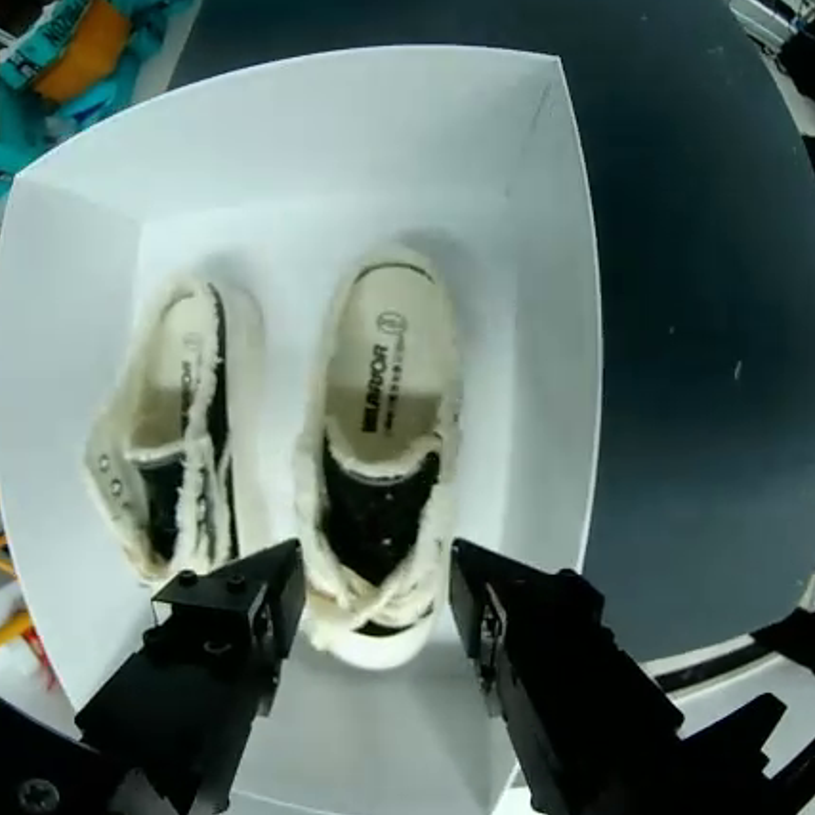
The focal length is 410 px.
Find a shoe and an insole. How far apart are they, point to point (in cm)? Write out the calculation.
Shoe: at (378, 439), depth ~ 23.7 cm
Insole: at (388, 373), depth ~ 23.1 cm
Gap in the image plane ~ 3.9 cm
Depth gap = 23.7 - 23.1 = 0.6 cm
Distance = sqrt(gap in the image plane**2 + depth gap**2) = sqrt(3.9**2 + 0.6**2) = 3.9 cm
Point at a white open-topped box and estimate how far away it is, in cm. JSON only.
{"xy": [256, 180], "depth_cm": 22.7}
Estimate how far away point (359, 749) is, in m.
0.197
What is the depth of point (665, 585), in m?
0.239
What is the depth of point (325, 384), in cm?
21.4
